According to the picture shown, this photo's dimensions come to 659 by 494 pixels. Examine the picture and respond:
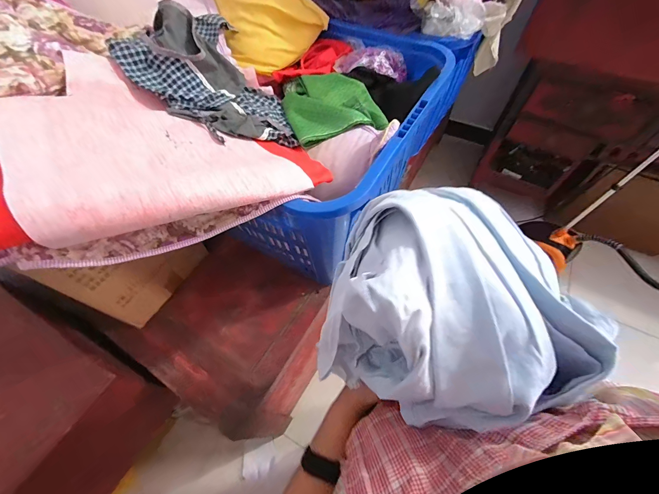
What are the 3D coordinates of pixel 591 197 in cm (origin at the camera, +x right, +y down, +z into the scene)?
(125.5, -23.7, 139.8)

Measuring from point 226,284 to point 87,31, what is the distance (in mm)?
603

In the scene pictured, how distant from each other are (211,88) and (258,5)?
0.32 metres

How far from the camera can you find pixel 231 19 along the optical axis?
72.9cm

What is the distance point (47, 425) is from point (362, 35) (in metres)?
1.23

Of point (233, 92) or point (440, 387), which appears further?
point (233, 92)

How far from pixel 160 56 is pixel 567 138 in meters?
1.55

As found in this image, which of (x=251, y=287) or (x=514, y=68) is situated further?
(x=514, y=68)

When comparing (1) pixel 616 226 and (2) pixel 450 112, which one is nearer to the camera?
(1) pixel 616 226

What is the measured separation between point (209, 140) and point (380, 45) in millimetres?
517

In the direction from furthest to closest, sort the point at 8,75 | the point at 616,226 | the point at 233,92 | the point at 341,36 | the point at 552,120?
the point at 616,226, the point at 552,120, the point at 341,36, the point at 233,92, the point at 8,75

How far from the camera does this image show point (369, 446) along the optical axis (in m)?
0.31

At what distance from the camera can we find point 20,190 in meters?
0.32

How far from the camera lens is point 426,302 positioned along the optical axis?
0.23 m

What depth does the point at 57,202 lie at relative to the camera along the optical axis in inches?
12.60

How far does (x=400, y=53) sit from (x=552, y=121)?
3.209ft

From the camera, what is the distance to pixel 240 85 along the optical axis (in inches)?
23.59

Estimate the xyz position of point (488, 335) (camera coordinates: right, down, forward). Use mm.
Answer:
(131, 74, 241)

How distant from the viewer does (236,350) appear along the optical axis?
0.74 meters

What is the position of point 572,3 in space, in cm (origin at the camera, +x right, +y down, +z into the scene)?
(94.1, -94.2, 112.9)

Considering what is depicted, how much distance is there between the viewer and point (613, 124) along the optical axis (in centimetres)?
114.7

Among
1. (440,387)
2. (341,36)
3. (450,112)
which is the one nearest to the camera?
(440,387)

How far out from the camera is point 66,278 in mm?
551
